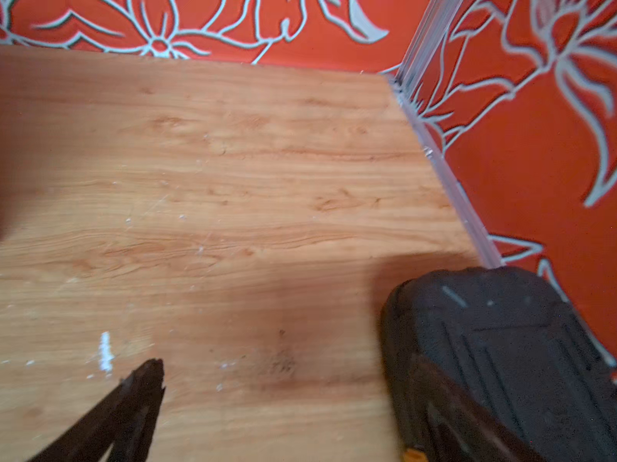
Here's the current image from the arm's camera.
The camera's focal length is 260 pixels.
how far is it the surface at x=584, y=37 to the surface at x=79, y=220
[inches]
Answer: 21.6 in
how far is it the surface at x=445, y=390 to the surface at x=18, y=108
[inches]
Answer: 19.1 in
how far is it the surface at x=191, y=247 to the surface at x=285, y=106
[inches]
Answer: 10.1 in
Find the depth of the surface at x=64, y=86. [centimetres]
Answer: 32.2 cm
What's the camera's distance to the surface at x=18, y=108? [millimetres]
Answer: 286 mm
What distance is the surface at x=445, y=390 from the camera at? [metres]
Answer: 0.084 m
